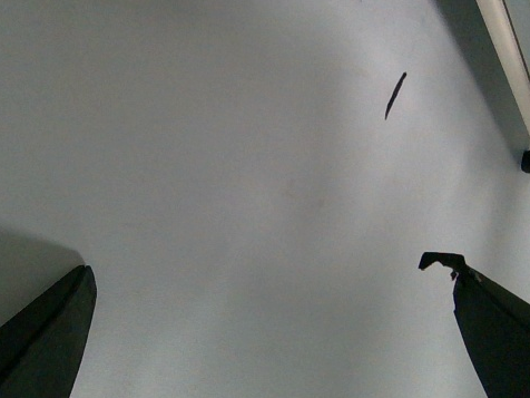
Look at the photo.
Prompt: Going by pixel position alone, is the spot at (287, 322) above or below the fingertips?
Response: Below

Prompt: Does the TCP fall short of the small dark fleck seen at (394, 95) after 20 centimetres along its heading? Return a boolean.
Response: False

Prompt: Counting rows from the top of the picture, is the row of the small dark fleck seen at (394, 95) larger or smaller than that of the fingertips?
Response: Smaller

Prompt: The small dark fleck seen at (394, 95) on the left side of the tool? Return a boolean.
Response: False

